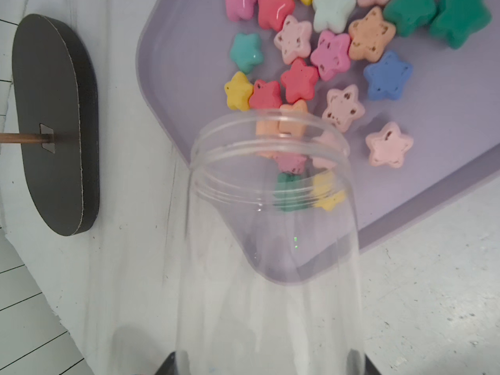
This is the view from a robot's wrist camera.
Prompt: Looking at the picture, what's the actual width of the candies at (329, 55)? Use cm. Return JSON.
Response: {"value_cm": 2.0}

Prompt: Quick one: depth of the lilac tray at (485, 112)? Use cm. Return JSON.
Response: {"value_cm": 13.0}

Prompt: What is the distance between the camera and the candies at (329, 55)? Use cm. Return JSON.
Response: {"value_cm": 14.3}

